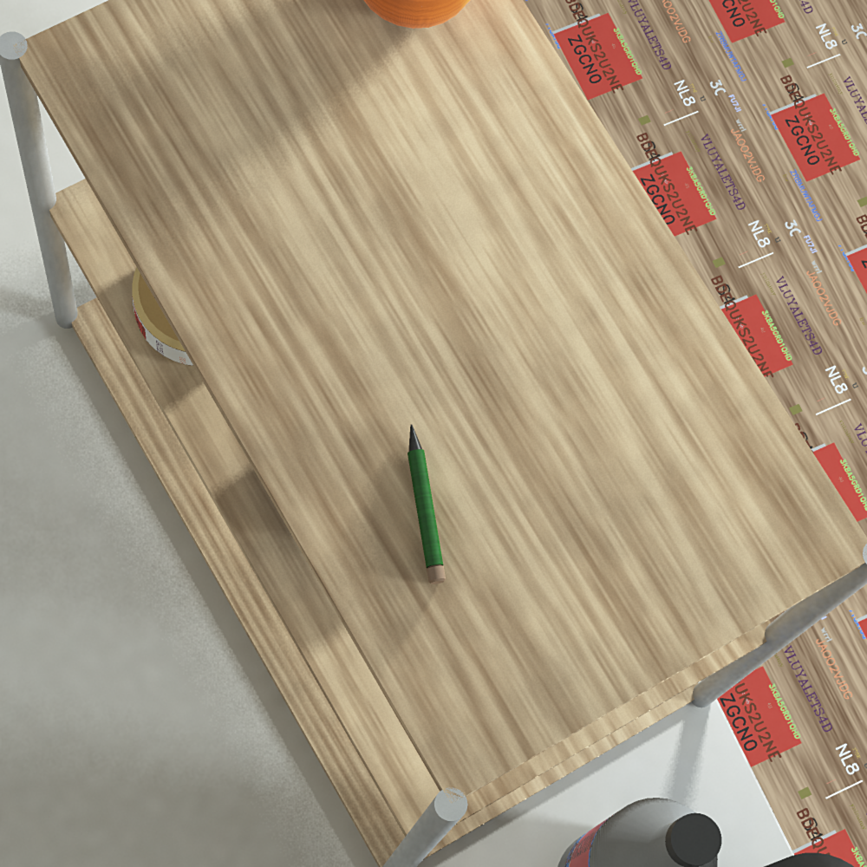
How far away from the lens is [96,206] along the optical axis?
1.411 meters

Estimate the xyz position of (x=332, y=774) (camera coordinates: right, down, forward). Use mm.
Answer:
(-72, 242, 1539)

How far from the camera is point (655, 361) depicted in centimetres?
118.2

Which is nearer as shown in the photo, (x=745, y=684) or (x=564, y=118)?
(x=564, y=118)

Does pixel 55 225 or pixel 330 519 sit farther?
pixel 55 225

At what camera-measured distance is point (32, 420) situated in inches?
63.15

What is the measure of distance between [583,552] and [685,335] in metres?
0.137

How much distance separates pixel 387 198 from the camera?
3.919ft

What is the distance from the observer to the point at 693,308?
3.913 ft

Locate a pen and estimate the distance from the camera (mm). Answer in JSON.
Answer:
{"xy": [425, 511], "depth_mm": 1136}

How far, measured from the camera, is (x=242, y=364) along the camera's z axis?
115.9cm

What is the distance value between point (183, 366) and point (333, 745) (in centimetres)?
32.1

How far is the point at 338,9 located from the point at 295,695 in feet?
1.772

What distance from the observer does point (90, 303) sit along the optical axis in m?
1.622

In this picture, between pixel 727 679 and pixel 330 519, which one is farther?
pixel 727 679

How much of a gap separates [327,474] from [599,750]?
496 mm

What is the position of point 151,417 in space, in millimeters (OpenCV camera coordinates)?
(-208, -12, 1601)

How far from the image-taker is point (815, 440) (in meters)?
2.520
